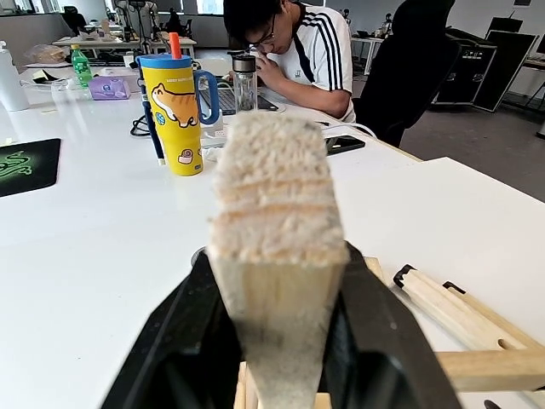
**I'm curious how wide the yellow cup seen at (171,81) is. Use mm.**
137 millimetres.

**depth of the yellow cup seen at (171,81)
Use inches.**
17.2 inches.

